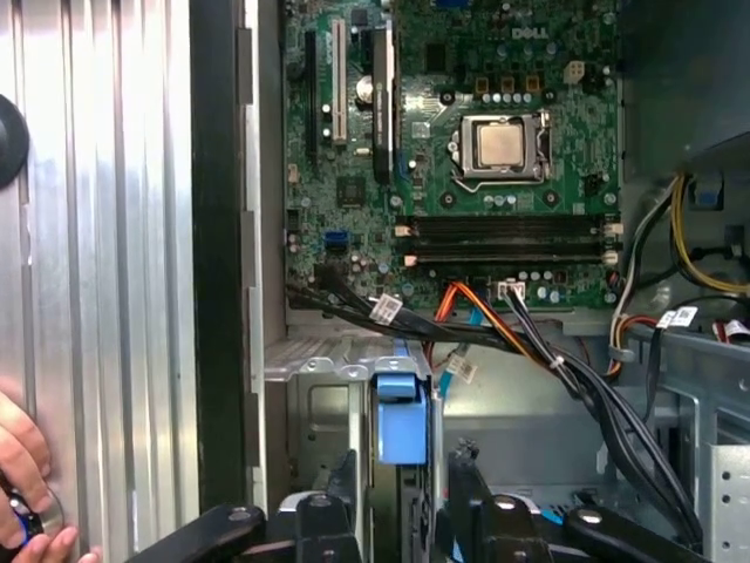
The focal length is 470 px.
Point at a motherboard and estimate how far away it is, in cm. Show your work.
Location: (454, 153)
Endpoints: (286, 154), (619, 154)
Apparent span = 619 − 286 = 333 px
Actual span ≈ 24.4 cm
Distance from the camera = focal length × actual span ÷ apparent span = 470 × 24.4 ÷ 333 = 34.4 cm
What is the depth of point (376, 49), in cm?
27.2
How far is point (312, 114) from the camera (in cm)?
33.6
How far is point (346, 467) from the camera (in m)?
0.133
